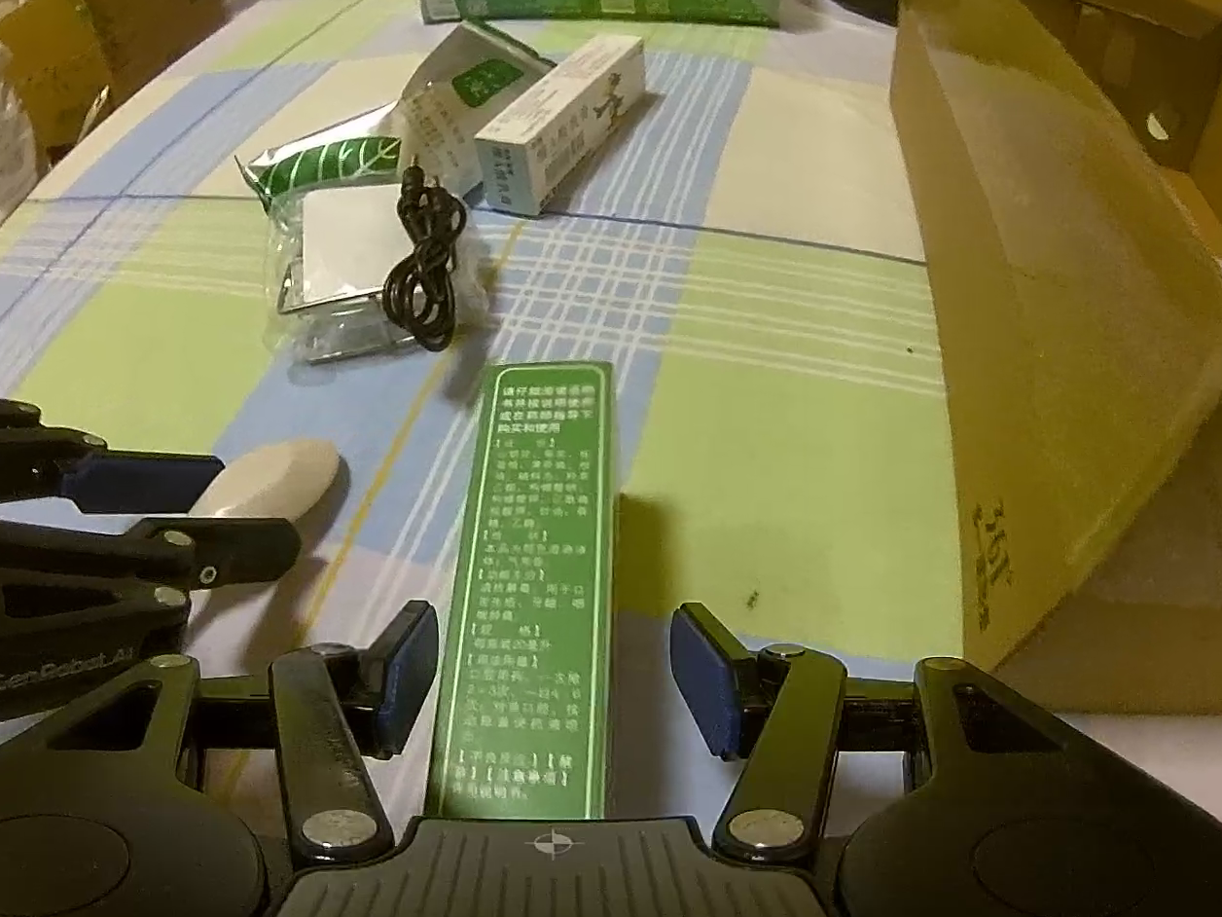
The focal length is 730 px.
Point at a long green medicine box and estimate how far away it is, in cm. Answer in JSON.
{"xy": [535, 588], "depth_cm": 12.6}
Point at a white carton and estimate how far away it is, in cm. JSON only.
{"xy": [563, 125], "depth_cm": 30.3}
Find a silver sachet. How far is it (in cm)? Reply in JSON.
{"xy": [472, 95], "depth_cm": 31.4}
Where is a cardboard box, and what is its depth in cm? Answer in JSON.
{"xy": [1040, 314], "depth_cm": 14.0}
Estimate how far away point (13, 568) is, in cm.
11.7
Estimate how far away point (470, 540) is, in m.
0.136
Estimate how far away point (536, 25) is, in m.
0.458
